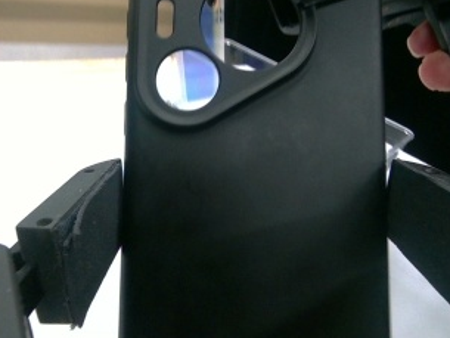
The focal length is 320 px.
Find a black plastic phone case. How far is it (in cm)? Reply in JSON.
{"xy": [254, 239], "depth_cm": 8.1}
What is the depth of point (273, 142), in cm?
8.4
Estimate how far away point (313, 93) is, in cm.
8.7
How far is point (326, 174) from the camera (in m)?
0.08
